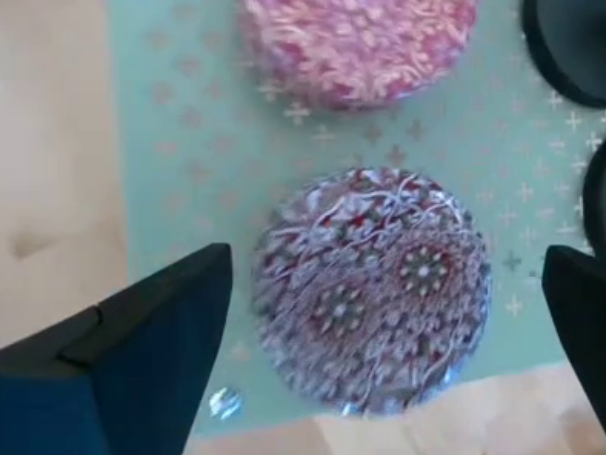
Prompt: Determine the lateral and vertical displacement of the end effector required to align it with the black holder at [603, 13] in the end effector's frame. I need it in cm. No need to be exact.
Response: right: 7 cm, up: 5 cm

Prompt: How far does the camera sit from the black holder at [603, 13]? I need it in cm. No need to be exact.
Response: around 16 cm

